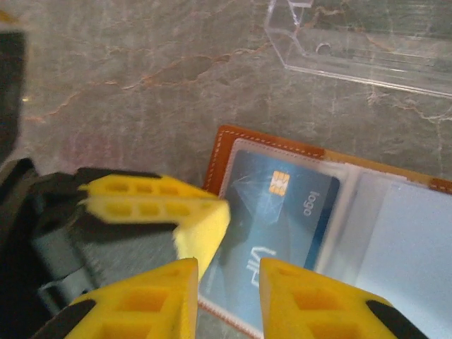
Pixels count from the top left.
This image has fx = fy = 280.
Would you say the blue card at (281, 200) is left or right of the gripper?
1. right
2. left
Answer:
1
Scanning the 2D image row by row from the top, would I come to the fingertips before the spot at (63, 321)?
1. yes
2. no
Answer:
1
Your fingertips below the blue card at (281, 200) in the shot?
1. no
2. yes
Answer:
2
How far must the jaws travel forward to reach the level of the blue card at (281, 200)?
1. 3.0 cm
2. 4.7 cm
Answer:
2
